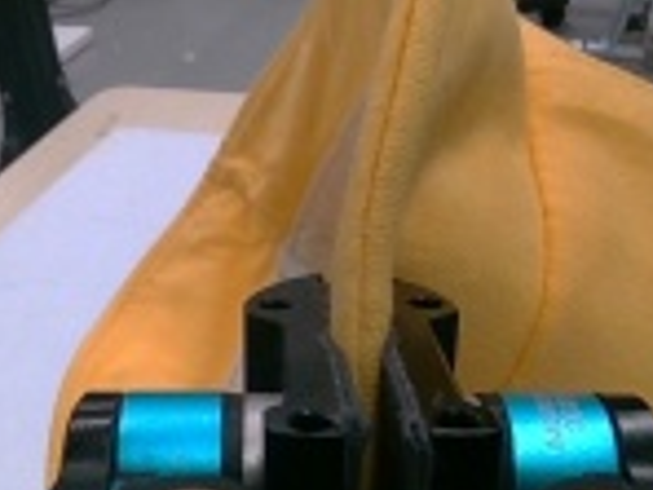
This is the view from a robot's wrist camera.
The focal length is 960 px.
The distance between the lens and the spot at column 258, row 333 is 11 cm.
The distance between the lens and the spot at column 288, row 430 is 8 cm.
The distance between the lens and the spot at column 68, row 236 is 59 cm.
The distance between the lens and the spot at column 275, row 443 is 8 cm.
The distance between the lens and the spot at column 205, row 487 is 7 cm.
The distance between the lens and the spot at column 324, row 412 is 8 cm.
